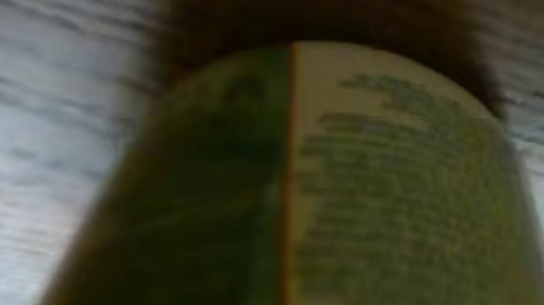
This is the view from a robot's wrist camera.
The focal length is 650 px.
Q: 10 centimetres: is the surface at <294, 81> farther than that from the camera? Answer yes or no.
A: No.
Q: 7.5 centimetres: is the surface at <31, 149> farther than that from the camera? Answer yes or no.
A: Yes.
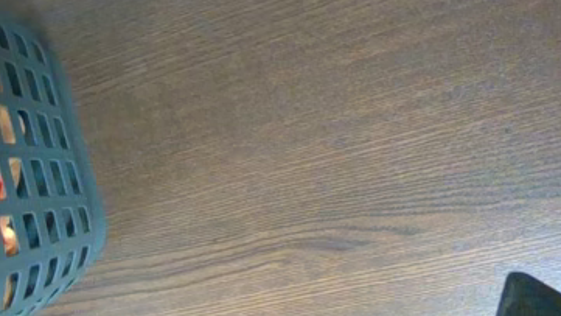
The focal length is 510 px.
Q: 20 centimetres: is the surface at <316, 159> farther than that from the camera? Answer yes or no.
A: Yes.
Q: 23 centimetres: is the surface at <373, 186> farther than that from the camera? Answer yes or no.
A: Yes.
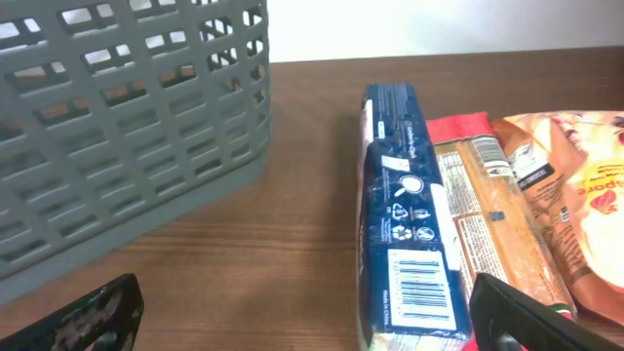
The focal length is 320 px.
Q: 70 centimetres: is the surface at <575, 111> farther than that from the camera? Answer yes or no.
A: No.
Q: 70 centimetres: is the surface at <323, 136> farther than that from the camera? Answer yes or no.
A: No.
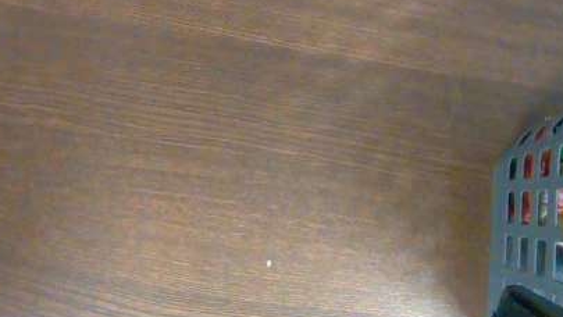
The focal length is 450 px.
Q: 20 centimetres: is the surface at <38, 153> farther than that from the camera? Answer yes or no.
A: Yes.
Q: 30 centimetres: is the surface at <192, 121> farther than that from the camera? Answer yes or no.
A: Yes.
